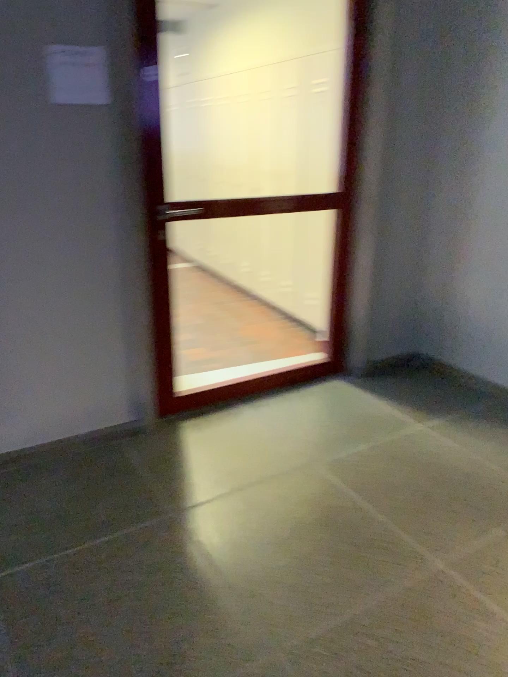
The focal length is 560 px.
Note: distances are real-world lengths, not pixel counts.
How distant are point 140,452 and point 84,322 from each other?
0.65 metres

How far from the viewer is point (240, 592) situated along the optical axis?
180cm

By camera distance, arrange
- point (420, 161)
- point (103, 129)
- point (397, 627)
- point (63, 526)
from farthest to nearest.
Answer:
point (420, 161) > point (103, 129) > point (63, 526) > point (397, 627)

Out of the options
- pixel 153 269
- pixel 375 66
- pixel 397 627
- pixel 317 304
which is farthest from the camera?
pixel 317 304

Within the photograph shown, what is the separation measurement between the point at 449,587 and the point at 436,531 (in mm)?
270

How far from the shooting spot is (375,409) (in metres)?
3.03

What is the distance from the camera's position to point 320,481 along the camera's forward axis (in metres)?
2.39

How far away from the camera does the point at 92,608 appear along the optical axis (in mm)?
1741

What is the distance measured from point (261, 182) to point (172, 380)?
230 cm

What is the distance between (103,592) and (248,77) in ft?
13.5

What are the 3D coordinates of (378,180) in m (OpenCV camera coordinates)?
(0.68, -0.82, 3.05)

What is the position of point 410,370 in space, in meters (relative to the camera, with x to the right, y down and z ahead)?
(0.98, 0.24, 3.51)

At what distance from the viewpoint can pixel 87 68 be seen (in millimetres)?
2188

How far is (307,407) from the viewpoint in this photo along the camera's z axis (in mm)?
3057

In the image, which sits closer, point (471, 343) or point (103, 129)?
point (103, 129)

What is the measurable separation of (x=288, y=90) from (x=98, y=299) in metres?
2.43

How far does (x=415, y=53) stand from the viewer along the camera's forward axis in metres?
3.00

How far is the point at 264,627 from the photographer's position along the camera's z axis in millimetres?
1682

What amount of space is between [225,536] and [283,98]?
10.7 ft

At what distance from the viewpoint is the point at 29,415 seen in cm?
248

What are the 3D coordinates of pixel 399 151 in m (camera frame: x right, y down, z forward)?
(0.82, -1.00, 3.12)

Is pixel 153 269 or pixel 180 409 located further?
pixel 180 409

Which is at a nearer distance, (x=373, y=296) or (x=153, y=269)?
(x=153, y=269)
